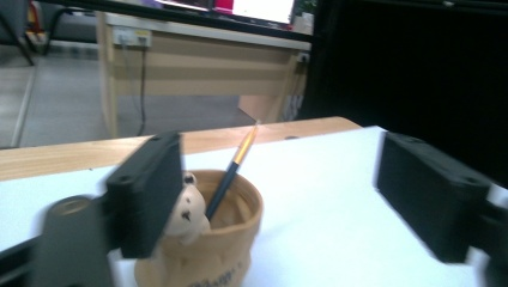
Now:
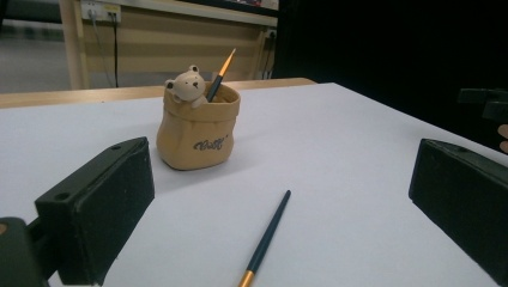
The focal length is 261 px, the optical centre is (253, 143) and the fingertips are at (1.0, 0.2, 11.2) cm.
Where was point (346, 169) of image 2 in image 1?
out of view
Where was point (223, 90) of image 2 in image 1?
[238, 183]
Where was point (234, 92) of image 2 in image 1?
[253, 192]
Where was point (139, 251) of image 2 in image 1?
out of view
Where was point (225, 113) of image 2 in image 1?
[237, 240]
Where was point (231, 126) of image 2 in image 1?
[247, 248]
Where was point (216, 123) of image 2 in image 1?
[222, 255]
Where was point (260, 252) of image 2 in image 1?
out of view
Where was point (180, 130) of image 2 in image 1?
[165, 270]
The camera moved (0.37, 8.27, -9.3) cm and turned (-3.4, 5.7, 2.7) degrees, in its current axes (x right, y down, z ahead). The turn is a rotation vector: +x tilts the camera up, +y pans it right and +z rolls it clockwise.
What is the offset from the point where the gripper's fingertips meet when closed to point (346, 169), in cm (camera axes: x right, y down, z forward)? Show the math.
In image 1: out of view, so can't triangulate
Depth by eye ~ 34.5 cm
Right of the camera = (x - centre x) * depth / focal length = (346 - 253) * 34.5 / 261 = 12.3 cm
Down from the camera = (y - centre y) * depth / focal length = (169 - 143) * 34.5 / 261 = 3.4 cm
From the fingertips = (right, down, depth) - fingertips = (12.3, 3.4, 34.5) - (1.0, 0.2, 11.2) = (11.3, 3.2, 23.3) cm
Between the fingers? no
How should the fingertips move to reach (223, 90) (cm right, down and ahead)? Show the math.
In image 1: (238, 183)
Lens distortion: small
Without the rotation = (238, 183) rotated by (3.4, -5.7, -2.7) degrees = (213, 169)
Disparity in y = 169 - 90 = 79 px
Pixels from centre = 169 - 143 = 26 px
Depth = (focal length * move down - pixels from centre * move ahead) / disparity = (261 * 8.27 - 26 * (-9.3)) / 79 = (2158.47 - (-241.8)) / 79 = 2400.27 / 79 = 30.4 cm
Right of the camera = (x - centre x) * depth / focal length = (223 - 253) * 30.4 / 261 = -3.5 cm
Down from the camera = (y - centre y) * depth / focal length = (90 - 143) * 30.4 / 261 = -6.2 cm
From the fingertips = (right, down, depth) - fingertips = (-3.5, -6.2, 30.4) - (1.0, 0.2, 11.2) = (-4.5, -6.4, 19.2) cm
Between the fingers? no
